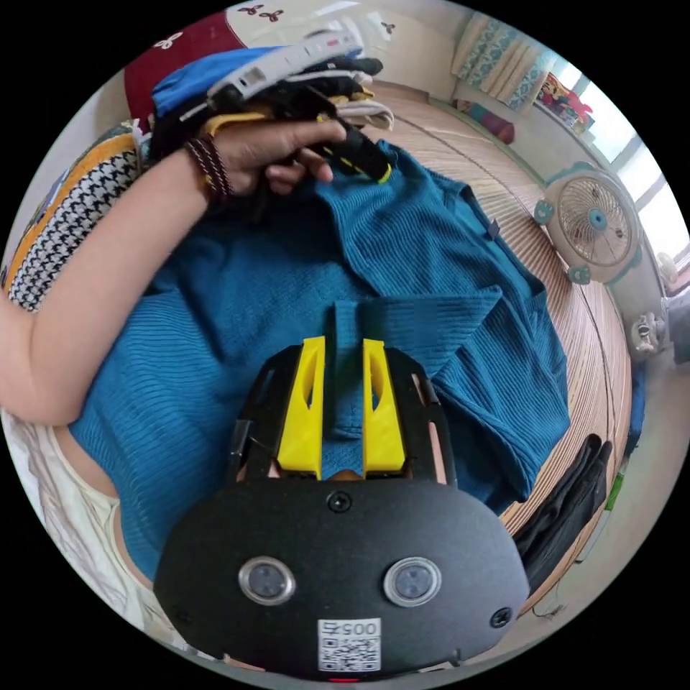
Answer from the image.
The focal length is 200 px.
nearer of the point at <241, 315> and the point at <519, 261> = point at <241, 315>
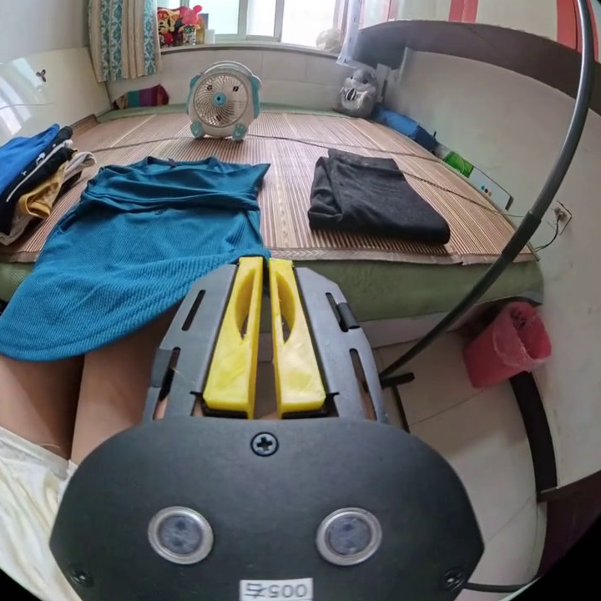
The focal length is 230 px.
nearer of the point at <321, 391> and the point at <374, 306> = point at <321, 391>
